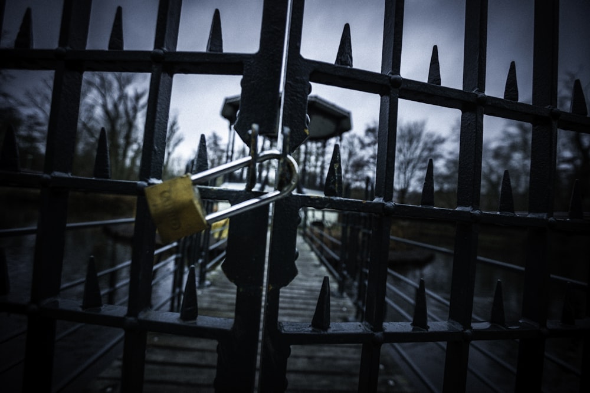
Give me the range from the camera to the spear-shaped finial at pixel column 91, row 287. Reply in plain English.
=> The range from the camera to the spear-shaped finial at pixel column 91, row 287 is 10.1 inches.
Grasp planning: width of the padlock shackle at pixel column 254, row 200? Reply in plain English.
=> The span of the padlock shackle at pixel column 254, row 200 from edge to edge is 1.4 inches.
What is the longest dimension of the spear-shaped finial at pixel column 91, row 287? Reply in plain English.
=> The overall length of the spear-shaped finial at pixel column 91, row 287 works out to 1.8 inches.
Quick one: depth of the padlock shackle at pixel column 254, row 200? Reply in plain English.
=> Seen from the camera, the padlock shackle at pixel column 254, row 200 lies at a depth of 7.9 inches.
How big is the padlock shackle at pixel column 254, row 200 along its longest side? Reply in plain English.
=> The physical length of the padlock shackle at pixel column 254, row 200 comes to roughly 2.9 inches.
